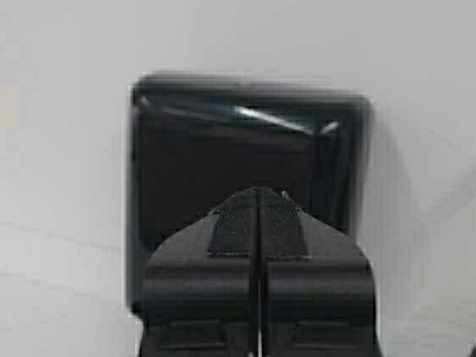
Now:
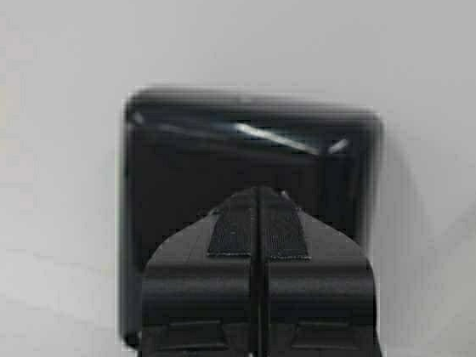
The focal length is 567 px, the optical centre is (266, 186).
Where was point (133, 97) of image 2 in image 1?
[139, 83]
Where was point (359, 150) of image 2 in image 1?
[350, 129]
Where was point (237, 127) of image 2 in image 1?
[236, 109]
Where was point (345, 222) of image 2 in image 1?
[336, 198]
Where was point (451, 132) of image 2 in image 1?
[437, 114]
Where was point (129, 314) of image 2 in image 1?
[136, 285]
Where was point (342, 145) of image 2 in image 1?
[335, 126]
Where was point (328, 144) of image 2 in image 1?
[321, 124]
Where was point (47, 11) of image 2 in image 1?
[54, 0]
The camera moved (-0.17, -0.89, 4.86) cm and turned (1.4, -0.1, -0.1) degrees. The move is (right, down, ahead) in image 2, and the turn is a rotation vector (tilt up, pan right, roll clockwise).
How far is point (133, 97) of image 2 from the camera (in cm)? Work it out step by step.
In image 1: (139, 83)
Lens distortion: small
Corrected for the turn = (139, 83) rotated by (-1.4, 0.1, 0.1) degrees = (141, 97)
Shift in x = 141 - 133 = 8 px, too small to triangulate
Depth by eye ≈ 71.6 cm
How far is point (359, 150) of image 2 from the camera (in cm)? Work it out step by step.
In image 1: (350, 129)
Lens distortion: small
Corrected for the turn = (350, 129) rotated by (-1.4, 0.1, 0.1) degrees = (351, 143)
Shift in x = 351 - 359 = -8 px, too small to triangulate
Depth by eye ≈ 60.7 cm
